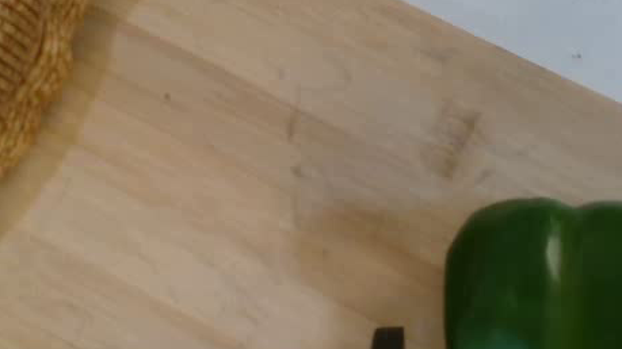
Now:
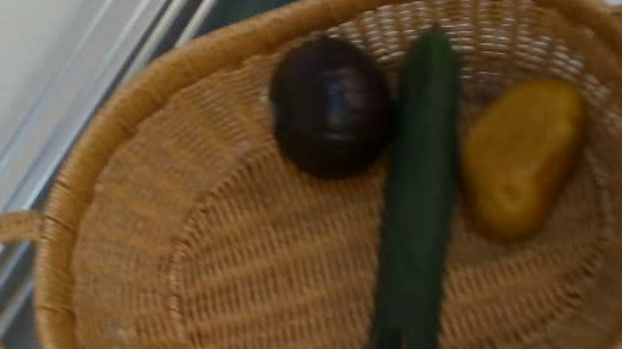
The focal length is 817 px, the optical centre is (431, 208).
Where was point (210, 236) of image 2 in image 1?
out of view
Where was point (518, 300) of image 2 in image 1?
out of view
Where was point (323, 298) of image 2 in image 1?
out of view
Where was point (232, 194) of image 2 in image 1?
out of view
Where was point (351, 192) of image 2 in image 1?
out of view
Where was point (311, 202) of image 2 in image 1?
out of view
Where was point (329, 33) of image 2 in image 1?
out of view
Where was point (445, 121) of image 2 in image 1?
out of view
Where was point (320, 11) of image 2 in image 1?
out of view
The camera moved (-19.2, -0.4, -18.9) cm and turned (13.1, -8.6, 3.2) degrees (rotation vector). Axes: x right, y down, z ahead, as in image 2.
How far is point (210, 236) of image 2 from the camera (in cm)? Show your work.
Same point in image 1: out of view, so can't triangulate
Depth by eye ≈ 51.8 cm
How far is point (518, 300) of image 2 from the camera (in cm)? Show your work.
Same point in image 1: out of view, so can't triangulate
Depth by eye ≈ 46.3 cm
